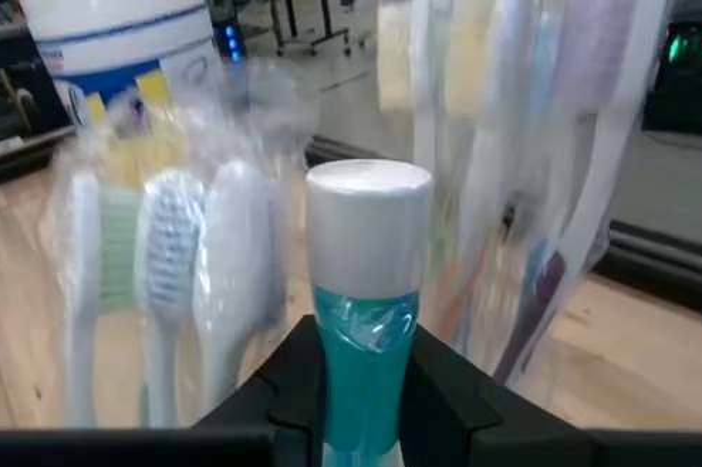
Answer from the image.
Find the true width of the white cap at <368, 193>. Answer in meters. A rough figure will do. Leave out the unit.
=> 0.02
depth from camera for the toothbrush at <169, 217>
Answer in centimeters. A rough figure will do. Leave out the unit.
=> 9
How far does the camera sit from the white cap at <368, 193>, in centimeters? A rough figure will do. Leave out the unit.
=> 7
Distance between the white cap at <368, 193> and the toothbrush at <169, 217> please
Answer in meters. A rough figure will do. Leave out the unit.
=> 0.04
